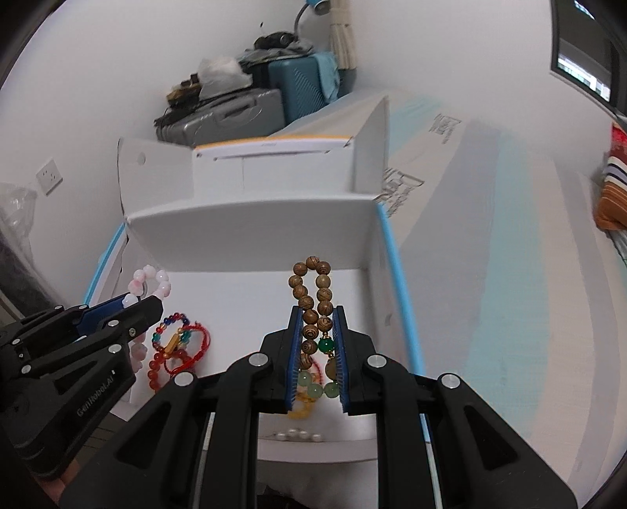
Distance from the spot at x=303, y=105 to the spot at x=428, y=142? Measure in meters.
0.536 meters
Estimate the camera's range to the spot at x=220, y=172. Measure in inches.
17.7 inches
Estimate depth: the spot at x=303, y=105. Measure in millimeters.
873 millimeters
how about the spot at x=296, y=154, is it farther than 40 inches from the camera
No
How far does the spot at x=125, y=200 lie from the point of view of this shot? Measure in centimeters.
24.7 centimeters
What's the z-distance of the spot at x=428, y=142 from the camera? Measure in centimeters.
66.6 centimeters
